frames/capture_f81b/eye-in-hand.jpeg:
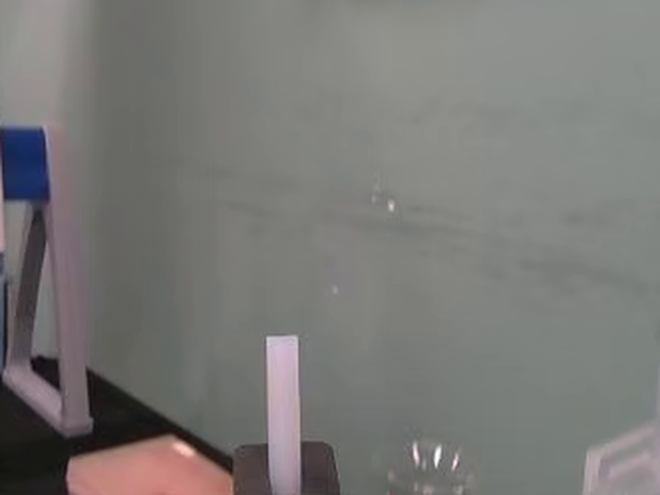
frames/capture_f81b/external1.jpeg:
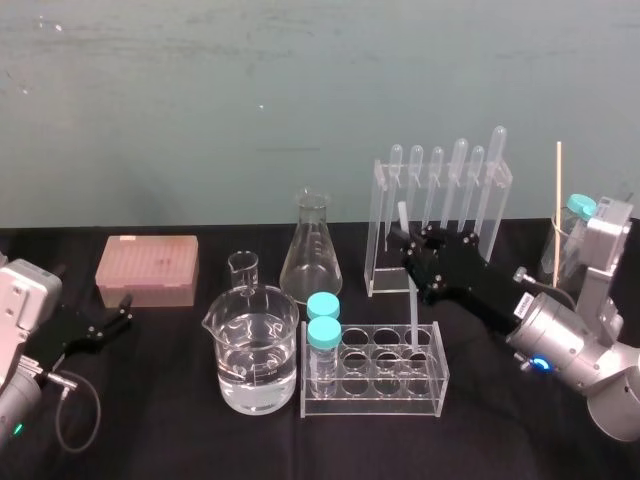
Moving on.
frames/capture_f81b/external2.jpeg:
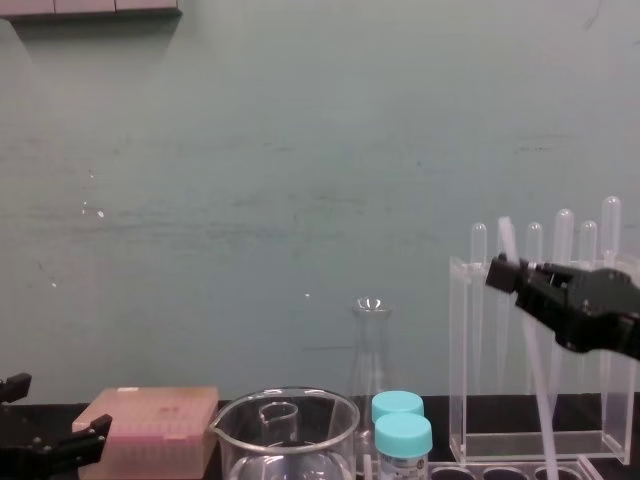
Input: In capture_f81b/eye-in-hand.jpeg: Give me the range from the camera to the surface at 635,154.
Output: about 0.677m
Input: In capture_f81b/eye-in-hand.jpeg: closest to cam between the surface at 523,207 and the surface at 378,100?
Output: the surface at 523,207
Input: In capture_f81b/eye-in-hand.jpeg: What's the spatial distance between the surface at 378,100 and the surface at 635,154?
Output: about 0.293m
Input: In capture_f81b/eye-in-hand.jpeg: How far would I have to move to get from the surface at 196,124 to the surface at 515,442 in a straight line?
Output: about 0.634m
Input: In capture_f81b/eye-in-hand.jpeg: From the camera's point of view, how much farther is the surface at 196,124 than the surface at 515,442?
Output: about 0.357m
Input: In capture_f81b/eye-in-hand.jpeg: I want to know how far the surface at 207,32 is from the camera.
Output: about 1.104m
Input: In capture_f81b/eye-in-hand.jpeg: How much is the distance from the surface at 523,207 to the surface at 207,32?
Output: about 0.567m
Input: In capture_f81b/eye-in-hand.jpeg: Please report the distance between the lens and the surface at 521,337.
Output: about 0.772m
